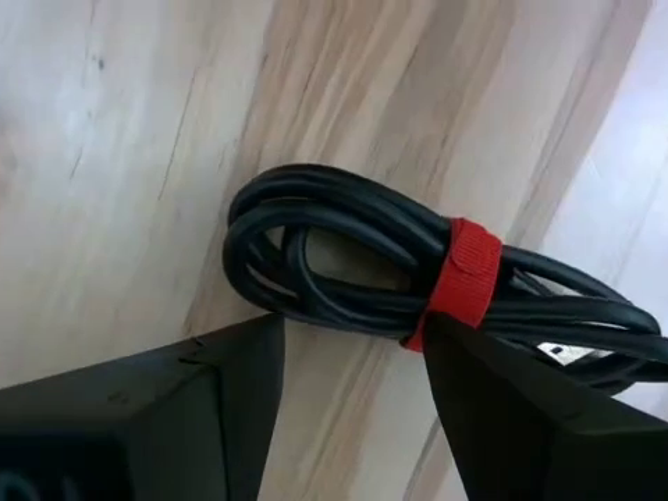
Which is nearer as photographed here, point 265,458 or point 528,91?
point 265,458

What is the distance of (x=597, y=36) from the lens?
0.445 ft

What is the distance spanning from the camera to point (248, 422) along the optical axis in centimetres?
7.2

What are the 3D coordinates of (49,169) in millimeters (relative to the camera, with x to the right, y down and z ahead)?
(-65, -19, 100)

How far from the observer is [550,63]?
0.433 feet

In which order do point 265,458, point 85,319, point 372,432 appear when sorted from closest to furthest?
point 265,458
point 85,319
point 372,432

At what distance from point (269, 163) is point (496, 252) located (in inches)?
2.30

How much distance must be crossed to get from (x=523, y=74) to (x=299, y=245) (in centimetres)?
8.3

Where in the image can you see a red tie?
[447,284]

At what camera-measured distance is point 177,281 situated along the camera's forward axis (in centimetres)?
10.9

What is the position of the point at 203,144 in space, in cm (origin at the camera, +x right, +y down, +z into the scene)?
(-3.2, -2.6, 10.8)

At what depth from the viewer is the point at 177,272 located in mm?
109

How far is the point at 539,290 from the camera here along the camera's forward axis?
121mm

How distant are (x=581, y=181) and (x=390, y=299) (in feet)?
0.248

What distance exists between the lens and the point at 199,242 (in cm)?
11.0

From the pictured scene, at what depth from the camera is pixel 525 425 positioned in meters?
0.064

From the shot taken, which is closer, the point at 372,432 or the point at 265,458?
the point at 265,458

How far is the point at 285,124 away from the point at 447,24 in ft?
0.172
